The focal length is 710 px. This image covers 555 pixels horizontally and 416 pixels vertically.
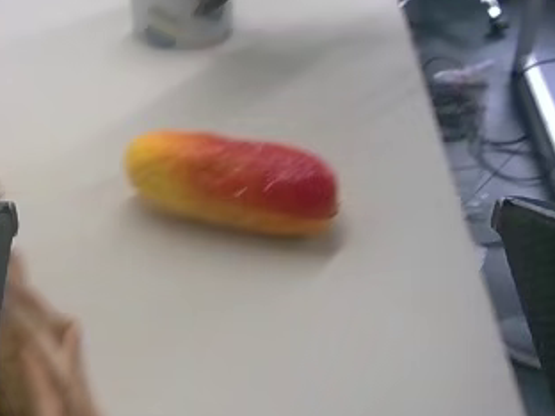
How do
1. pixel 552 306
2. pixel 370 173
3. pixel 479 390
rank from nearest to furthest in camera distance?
1. pixel 552 306
2. pixel 479 390
3. pixel 370 173

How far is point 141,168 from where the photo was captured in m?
0.361

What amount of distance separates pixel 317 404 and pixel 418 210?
13.9 cm

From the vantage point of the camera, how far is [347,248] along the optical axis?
1.160 feet

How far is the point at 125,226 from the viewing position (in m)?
0.356

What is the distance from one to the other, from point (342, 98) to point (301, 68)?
50mm

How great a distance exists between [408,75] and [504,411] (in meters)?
0.278

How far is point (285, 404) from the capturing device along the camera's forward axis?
0.278m

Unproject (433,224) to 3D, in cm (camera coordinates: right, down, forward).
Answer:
(7.8, 0.8, 37.2)

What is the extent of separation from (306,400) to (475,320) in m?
0.089

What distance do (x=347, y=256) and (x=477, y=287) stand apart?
0.195 feet

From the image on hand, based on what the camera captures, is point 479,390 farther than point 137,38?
No

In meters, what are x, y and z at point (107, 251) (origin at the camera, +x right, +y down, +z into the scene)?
(-0.083, 0.022, 0.341)

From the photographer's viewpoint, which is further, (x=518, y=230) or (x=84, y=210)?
(x=84, y=210)

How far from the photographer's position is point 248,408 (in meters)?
0.274

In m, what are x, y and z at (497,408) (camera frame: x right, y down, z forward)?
(0.083, 0.076, 0.285)

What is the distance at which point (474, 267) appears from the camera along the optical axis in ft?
1.143

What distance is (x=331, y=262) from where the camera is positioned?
345 millimetres

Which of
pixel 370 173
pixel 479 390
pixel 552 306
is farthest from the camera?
pixel 370 173

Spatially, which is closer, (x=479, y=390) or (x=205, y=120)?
(x=479, y=390)

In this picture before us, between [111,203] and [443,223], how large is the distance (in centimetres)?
17.3

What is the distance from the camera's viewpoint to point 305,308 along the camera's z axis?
320mm

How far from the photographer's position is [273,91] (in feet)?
1.580
